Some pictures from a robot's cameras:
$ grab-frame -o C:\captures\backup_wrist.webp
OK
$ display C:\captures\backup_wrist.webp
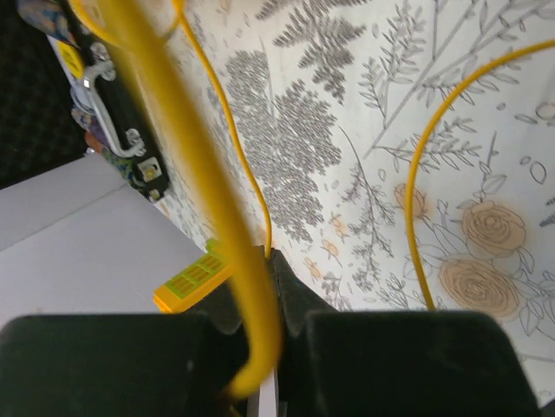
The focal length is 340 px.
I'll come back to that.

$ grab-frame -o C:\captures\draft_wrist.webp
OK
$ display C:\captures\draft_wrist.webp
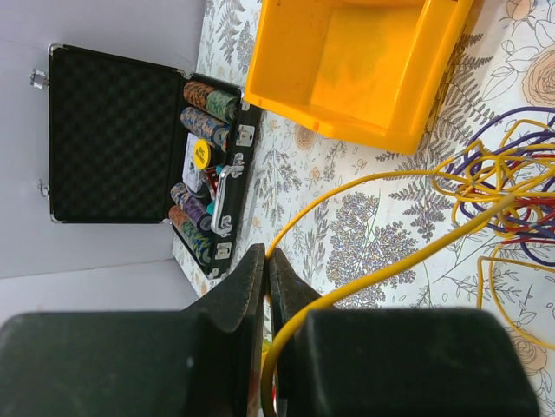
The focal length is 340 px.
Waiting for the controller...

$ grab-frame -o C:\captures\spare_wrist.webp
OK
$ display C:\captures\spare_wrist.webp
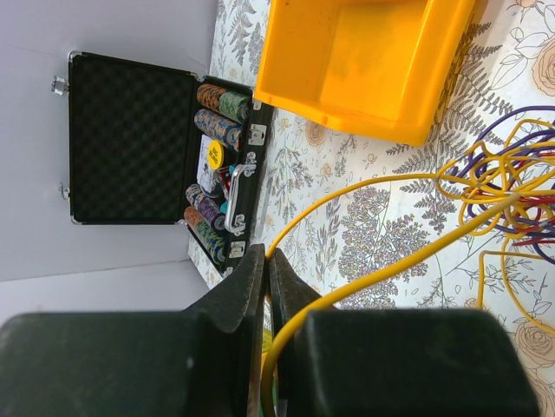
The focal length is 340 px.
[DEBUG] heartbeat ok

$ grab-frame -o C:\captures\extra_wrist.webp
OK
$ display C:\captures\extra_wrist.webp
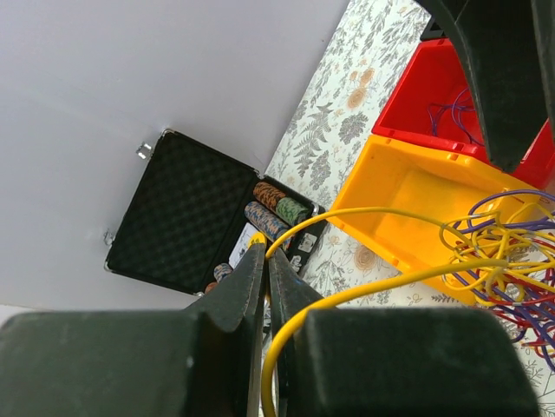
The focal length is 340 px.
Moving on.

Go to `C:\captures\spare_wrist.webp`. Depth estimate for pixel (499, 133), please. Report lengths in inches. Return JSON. {"answer_in": 9}
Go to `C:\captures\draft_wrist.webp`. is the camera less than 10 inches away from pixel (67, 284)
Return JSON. {"answer": false}
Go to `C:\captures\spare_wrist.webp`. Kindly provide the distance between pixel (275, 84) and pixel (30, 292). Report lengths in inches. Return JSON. {"answer_in": 24}
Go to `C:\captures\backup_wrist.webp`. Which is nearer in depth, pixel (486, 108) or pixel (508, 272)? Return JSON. {"answer": "pixel (486, 108)"}
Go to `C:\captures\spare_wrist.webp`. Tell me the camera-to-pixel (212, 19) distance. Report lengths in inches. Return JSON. {"answer_in": 25}
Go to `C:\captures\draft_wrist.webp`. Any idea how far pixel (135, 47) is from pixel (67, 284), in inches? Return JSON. {"answer_in": 18}
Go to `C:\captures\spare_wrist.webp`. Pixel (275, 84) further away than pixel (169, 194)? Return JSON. {"answer": false}
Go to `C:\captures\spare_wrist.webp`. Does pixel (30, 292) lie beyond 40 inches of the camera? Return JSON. {"answer": false}
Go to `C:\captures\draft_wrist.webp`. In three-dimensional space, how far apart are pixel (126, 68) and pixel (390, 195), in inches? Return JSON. {"answer_in": 19}
